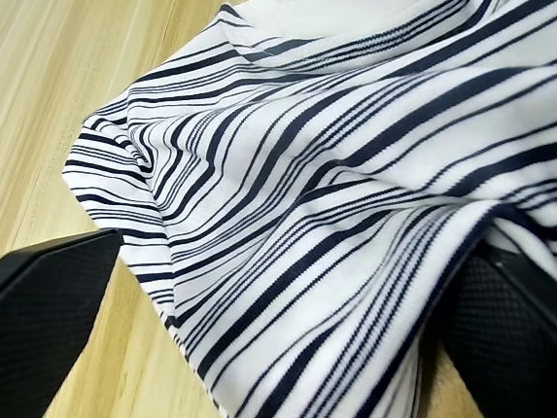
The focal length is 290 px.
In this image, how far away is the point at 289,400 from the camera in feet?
0.26

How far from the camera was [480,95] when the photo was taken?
0.228ft

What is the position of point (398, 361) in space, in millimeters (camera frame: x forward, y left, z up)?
(72, -30, -38)

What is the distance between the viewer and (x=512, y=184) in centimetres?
6.3

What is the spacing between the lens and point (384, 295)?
0.07 meters

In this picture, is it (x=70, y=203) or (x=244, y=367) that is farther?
(x=70, y=203)

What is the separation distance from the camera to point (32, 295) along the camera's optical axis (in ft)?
0.18

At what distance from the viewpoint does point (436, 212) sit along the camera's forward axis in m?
0.07

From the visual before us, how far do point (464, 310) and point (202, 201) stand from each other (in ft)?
0.35

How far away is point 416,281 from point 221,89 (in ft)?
0.44

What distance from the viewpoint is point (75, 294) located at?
0.07 meters

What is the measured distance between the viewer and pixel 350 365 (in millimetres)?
76

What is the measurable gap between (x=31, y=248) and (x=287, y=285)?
0.06 meters

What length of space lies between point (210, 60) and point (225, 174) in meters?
0.08

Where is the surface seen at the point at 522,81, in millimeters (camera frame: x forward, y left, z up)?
(67, -54, 28)

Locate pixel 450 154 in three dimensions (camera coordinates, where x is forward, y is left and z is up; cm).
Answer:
(7.0, -4.0, 1.3)

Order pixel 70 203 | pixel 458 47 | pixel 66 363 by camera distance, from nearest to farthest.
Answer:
1. pixel 66 363
2. pixel 458 47
3. pixel 70 203

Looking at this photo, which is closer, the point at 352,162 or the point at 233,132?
the point at 352,162

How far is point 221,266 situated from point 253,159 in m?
0.04

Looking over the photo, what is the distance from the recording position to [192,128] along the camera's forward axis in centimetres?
14.3

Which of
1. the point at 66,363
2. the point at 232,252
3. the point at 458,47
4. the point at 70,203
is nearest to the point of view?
the point at 66,363

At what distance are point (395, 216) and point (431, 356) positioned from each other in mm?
40

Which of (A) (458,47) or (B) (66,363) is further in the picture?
(A) (458,47)
